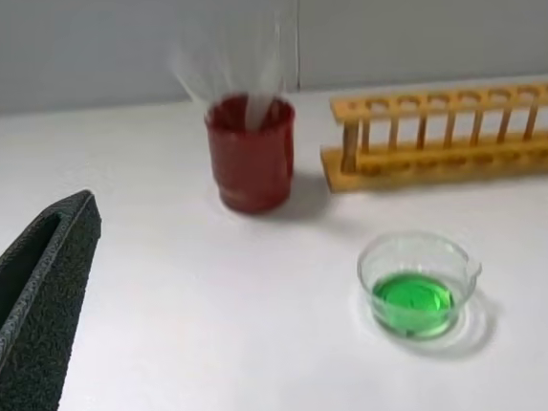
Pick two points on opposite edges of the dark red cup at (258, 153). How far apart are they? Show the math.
Actual span ≈ 7.3 cm
Edge pixels: (211, 152), (293, 154)
Span in the image = √((293 - 211)² + (154 - 152)²) = 82 px
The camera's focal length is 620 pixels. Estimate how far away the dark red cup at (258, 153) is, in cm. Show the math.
Depth = focal length × actual span / span in the image = 620 × 7.3 / 82 = 55.2 cm
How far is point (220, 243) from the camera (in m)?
0.545
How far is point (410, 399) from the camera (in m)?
0.418
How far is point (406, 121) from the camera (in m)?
0.687
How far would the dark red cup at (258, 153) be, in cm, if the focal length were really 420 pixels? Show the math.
Depth = focal length × actual span / span in the image = 420 × 7.3 / 82 = 37.4 cm
